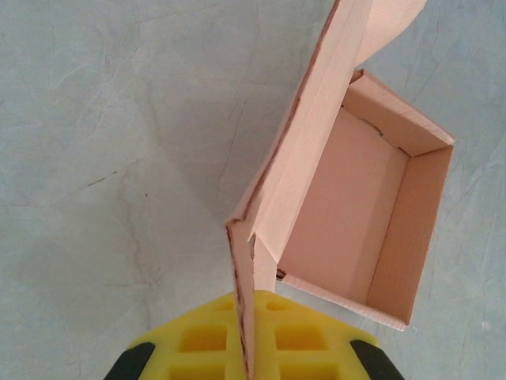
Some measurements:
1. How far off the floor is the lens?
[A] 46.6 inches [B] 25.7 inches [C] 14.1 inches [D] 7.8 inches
[D]
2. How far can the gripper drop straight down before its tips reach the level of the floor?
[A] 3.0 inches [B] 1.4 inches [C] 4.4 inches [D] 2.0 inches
[C]
